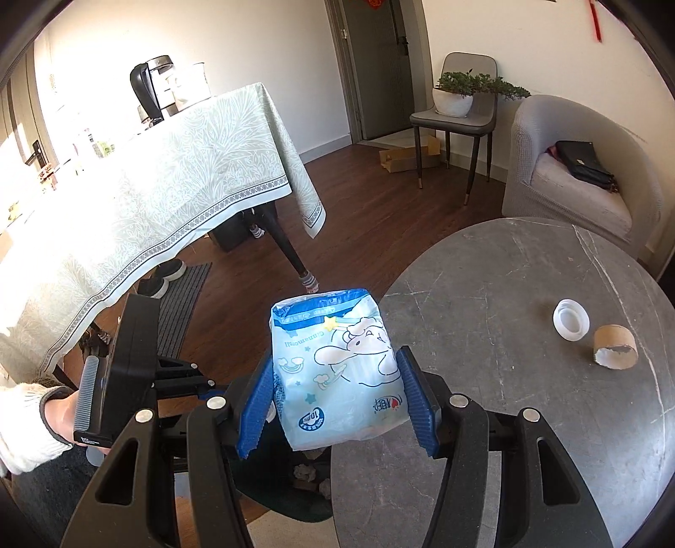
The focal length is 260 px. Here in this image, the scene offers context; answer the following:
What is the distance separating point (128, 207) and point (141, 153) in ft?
0.377

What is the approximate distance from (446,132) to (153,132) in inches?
62.07

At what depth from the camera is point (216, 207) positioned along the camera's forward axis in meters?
0.523

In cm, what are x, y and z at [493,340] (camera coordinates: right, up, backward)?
(12.3, -4.4, -17.4)

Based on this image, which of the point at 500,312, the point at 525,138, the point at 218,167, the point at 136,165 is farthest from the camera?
the point at 525,138

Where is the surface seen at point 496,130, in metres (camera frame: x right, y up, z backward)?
(0.947, 0.914, -1.115)

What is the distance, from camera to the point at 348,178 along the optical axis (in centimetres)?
159.2

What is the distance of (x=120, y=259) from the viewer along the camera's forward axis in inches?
16.70

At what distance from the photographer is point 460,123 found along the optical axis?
36.73 inches

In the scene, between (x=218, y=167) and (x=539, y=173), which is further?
(x=539, y=173)

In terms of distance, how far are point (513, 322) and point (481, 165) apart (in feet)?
5.352

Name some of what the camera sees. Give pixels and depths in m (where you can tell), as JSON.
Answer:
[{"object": "light blue tissue pack", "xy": [337, 371], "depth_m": 0.106}, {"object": "bin", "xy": [291, 506]}, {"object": "pale cloth", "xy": [147, 177], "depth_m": 0.383}, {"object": "grey armchair", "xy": [532, 165], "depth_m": 0.678}, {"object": "plant", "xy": [460, 83], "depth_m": 0.806}, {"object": "cardboard tape core", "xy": [614, 346]}]

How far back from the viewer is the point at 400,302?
0.713 ft

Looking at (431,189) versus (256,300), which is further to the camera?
(431,189)

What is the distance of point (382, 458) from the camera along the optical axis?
0.443 feet

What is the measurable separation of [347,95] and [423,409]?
7.931 ft

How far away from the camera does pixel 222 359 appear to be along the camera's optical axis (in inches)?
31.97

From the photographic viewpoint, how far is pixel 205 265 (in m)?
1.207
